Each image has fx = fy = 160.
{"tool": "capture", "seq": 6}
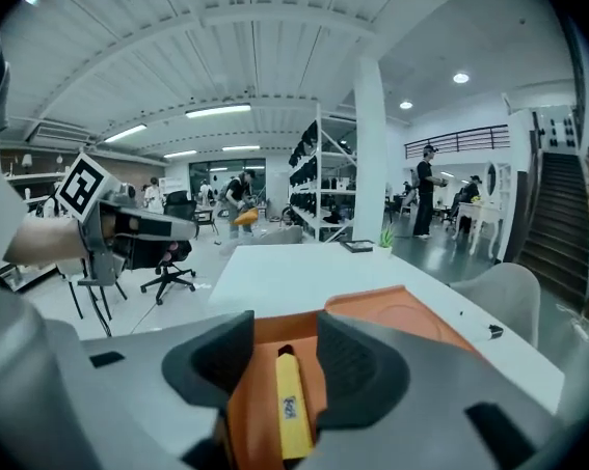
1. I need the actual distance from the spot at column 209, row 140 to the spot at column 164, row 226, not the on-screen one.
approx. 596.0 centimetres
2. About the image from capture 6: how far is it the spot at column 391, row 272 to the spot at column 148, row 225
approx. 56.9 centimetres
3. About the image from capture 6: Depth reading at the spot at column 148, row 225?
approx. 14.6 centimetres
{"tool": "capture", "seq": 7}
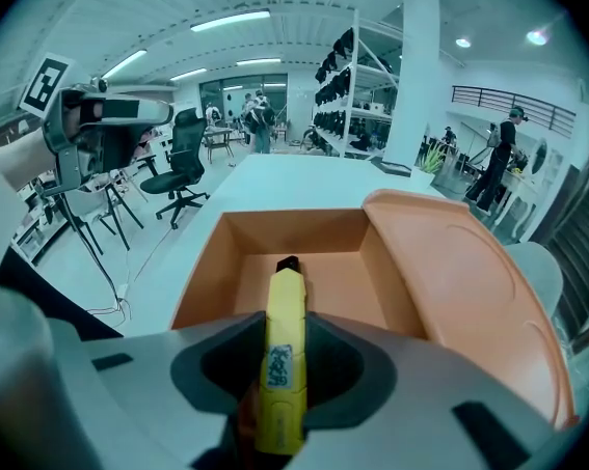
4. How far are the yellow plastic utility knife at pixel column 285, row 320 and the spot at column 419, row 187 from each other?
approx. 50.8 centimetres
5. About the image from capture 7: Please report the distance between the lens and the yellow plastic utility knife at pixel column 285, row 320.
approx. 9.7 centimetres
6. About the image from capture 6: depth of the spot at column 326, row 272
approx. 45.0 centimetres
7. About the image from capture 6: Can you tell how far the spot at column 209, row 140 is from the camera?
approx. 441.3 centimetres
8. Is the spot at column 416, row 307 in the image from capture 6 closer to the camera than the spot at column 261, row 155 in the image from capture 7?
yes
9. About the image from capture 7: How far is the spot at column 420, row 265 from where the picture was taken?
approx. 8.1 centimetres
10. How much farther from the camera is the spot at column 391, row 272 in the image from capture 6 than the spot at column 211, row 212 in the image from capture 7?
19.7 centimetres
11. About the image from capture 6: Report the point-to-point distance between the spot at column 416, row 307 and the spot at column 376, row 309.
approx. 6.2 centimetres
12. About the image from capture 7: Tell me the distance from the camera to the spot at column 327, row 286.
approx. 14.4 centimetres
